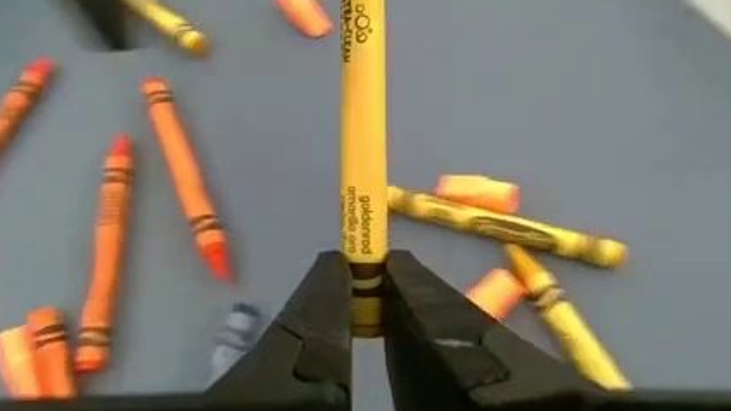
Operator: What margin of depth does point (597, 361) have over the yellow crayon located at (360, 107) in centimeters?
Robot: Approximately 6.9 cm
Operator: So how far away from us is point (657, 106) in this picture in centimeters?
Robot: Approximately 21.5 cm
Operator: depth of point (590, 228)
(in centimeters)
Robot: Approximately 19.7 cm
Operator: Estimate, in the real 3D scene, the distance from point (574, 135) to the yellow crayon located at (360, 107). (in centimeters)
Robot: Approximately 13.3 cm
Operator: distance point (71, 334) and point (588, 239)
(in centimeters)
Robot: Approximately 17.7 cm
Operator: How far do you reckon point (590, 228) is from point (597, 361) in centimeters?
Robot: Approximately 4.6 cm
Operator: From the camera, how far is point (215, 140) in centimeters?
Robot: Approximately 21.8 cm
